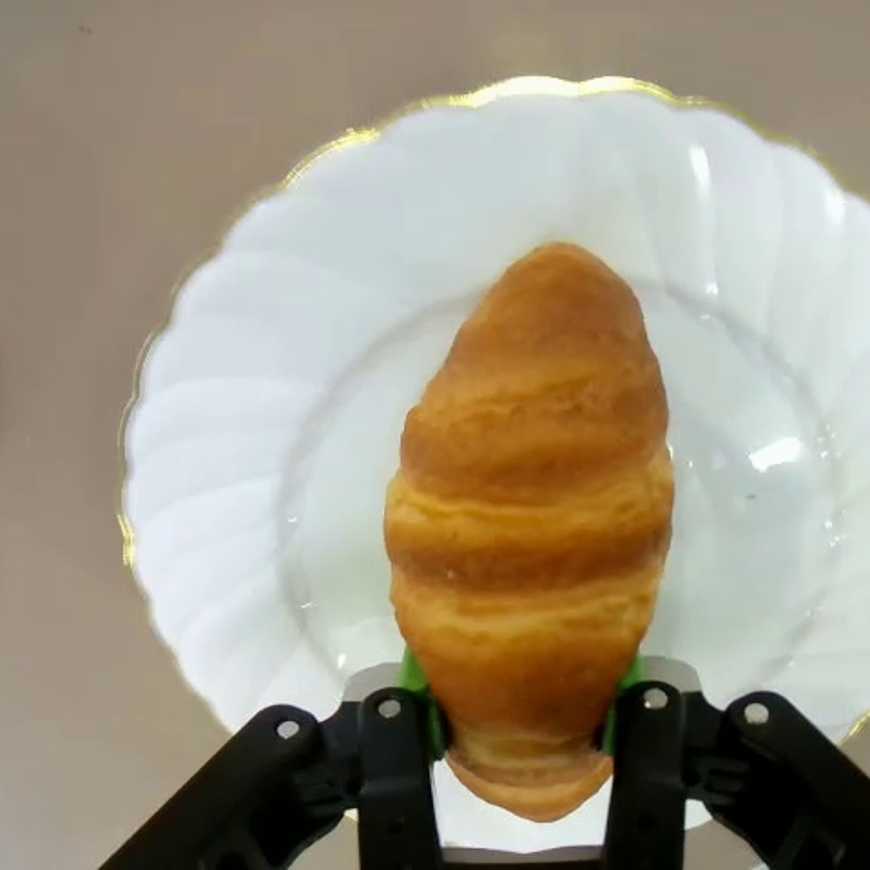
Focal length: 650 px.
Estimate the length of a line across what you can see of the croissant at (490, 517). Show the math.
Actual span ≈ 5.3 cm
Edge pixels: (389, 492), (665, 561)
Span in pixels = √((665 - 389)² + (561 - 492)²) = 284 px
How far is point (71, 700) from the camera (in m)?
0.194
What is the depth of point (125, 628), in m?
0.178
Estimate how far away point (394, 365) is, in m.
0.135
